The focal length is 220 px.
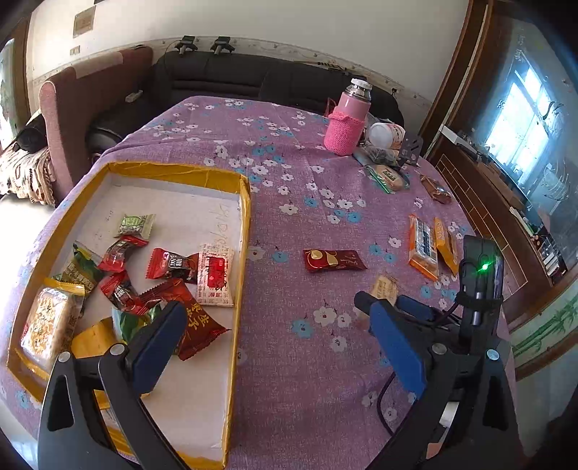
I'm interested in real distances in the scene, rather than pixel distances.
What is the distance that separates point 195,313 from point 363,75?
5.808ft

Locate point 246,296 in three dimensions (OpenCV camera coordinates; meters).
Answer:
(-0.032, 0.059, 0.216)

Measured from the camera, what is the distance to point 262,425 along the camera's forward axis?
5.31 inches

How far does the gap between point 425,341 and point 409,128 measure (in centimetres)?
197.3

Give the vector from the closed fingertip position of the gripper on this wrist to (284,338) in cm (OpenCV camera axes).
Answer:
(0.6, 6.1, 6.5)

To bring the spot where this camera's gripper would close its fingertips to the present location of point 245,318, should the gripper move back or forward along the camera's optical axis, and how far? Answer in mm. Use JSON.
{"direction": "forward", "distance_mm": 70}

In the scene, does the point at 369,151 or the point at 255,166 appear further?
the point at 369,151

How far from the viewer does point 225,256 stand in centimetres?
23.1

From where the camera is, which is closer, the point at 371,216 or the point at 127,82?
the point at 371,216

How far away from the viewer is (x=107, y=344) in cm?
12.2

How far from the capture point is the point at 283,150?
39.6 centimetres

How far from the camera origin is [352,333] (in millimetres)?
212

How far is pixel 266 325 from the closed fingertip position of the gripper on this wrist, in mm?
87

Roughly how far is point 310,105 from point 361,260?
1283 mm

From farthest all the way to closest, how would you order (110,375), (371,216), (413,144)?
(413,144) > (371,216) > (110,375)

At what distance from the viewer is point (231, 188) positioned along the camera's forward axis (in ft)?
0.937

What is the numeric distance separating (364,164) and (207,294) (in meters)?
0.429

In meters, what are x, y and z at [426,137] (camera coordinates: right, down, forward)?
(1.125, -0.762, 1.293)

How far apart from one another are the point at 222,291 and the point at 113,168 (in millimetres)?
240

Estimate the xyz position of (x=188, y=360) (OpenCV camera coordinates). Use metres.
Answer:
(-0.077, 0.105, 0.157)

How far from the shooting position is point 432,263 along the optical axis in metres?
0.286

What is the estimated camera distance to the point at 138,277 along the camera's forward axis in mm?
194

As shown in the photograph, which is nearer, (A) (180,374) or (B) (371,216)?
(A) (180,374)

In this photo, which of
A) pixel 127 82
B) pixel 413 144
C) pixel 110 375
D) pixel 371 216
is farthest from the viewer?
pixel 127 82

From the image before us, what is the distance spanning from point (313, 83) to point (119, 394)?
1.542 metres

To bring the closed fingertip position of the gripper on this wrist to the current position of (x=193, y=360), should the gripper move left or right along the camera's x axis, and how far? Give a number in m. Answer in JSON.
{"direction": "left", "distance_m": 0.072}

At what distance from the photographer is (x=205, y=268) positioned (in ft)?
0.693
